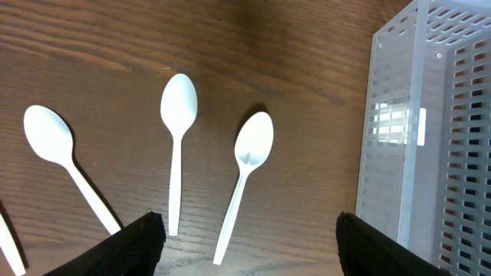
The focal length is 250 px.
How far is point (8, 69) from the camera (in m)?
0.244
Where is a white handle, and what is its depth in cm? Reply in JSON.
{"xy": [96, 203], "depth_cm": 25.0}
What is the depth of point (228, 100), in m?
0.272
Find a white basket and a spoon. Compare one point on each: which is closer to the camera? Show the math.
White basket: at (423, 200), depth ~ 30.0 cm
Spoon: at (47, 129), depth ~ 24.5 cm
Depths: 24.5 < 30.0
Closer: spoon
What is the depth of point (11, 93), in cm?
24.4
